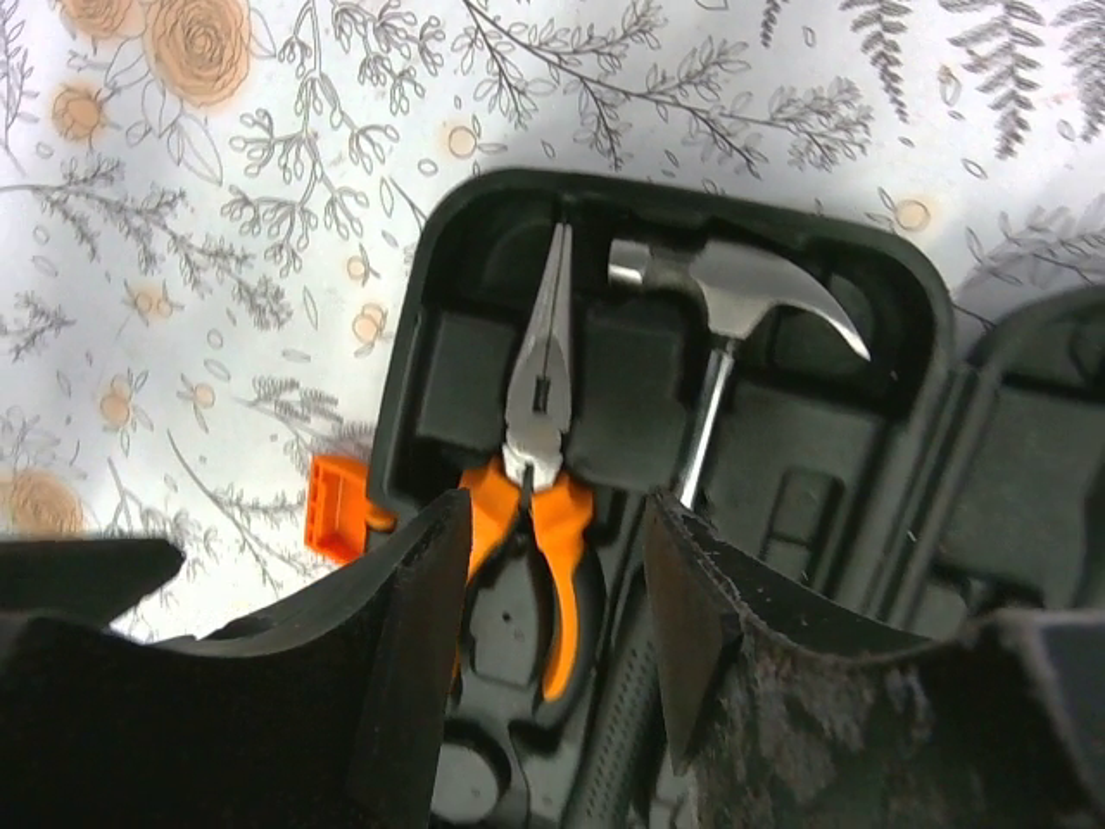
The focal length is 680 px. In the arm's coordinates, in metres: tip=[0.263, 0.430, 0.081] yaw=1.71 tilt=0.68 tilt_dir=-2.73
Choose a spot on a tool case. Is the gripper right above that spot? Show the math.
Tool case: pixel (922, 484)
Where the gripper would land: (593, 449)
Offset right in the picture ≈ 0.088 m
Offset up in the picture ≈ -0.004 m
Picture right, in the arm's axes = (cos(yaw), sin(yaw)) = (cos(1.71), sin(1.71)) = (-0.139, 0.990)
Picture up, in the arm's axes = (-sin(yaw), cos(yaw)) = (-0.990, -0.139)
Move = offset right × picture right + offset up × picture up = 0.088 × (-0.139, 0.990) + (-0.004) × (-0.990, -0.139) = (-0.008, 0.088) m
Goal = tip + move = (0.263, 0.430) + (-0.008, 0.088) = (0.255, 0.518) m
Distance to move = √((-0.008)² + 0.088²) = 0.088 m
Lined up (within 0.02 m)? 0.088 ≥ 0.02, so no
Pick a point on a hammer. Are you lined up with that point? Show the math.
Hammer: pixel (738, 280)
Where the gripper would land: (593, 449)
Offset right in the picture ≈ 0.038 m
Offset up in the picture ≈ 0.048 m
Picture right, in the arm's axes = (cos(yaw), sin(yaw)) = (cos(1.71), sin(1.71)) = (-0.139, 0.990)
Picture up, in the arm's axes = (-sin(yaw), cos(yaw)) = (-0.990, -0.139)
Move = offset right × picture right + offset up × picture up = 0.038 × (-0.139, 0.990) + 0.048 × (-0.990, -0.139) = (-0.053, 0.031) m
Goal = tip + move = (0.263, 0.430) + (-0.053, 0.031) = (0.210, 0.461) m
Distance to move = √((-0.053)² + 0.031²) = 0.061 m
Lined up (within 0.02 m)? 0.061 ≥ 0.02, so no
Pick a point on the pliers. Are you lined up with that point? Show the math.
Pliers: pixel (524, 479)
Where the gripper would land: (593, 449)
Offset right in the picture ≈ -0.019 m
Offset up in the picture ≈ -0.008 m
Picture right, in the arm's axes = (cos(yaw), sin(yaw)) = (cos(1.71), sin(1.71)) = (-0.139, 0.990)
Picture up, in the arm's axes = (-sin(yaw), cos(yaw)) = (-0.990, -0.139)
Move = offset right × picture right + offset up × picture up = -0.019 × (-0.139, 0.990) + (-0.008) × (-0.990, -0.139) = (0.011, -0.018) m
Goal = tip + move = (0.263, 0.430) + (0.011, -0.018) = (0.274, 0.412) m
Distance to move = √(0.011² + (-0.018)²) = 0.021 m
Lined up (within 0.02 m)? 0.021 ≥ 0.02, so no
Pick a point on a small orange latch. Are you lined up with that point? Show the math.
Small orange latch: pixel (339, 522)
Where the gripper would land: (593, 449)
Offset right in the picture ≈ -0.097 m
Offset up in the picture ≈ -0.040 m
Picture right, in the arm's axes = (cos(yaw), sin(yaw)) = (cos(1.71), sin(1.71)) = (-0.139, 0.990)
Picture up, in the arm's axes = (-sin(yaw), cos(yaw)) = (-0.990, -0.139)
Move = offset right × picture right + offset up × picture up = -0.097 × (-0.139, 0.990) + (-0.040) × (-0.990, -0.139) = (0.053, -0.090) m
Goal = tip + move = (0.263, 0.430) + (0.053, -0.090) = (0.316, 0.340) m
Distance to move = √(0.053² + (-0.090)²) = 0.104 m
Lined up (within 0.02 m)? 0.104 ≥ 0.02, so no
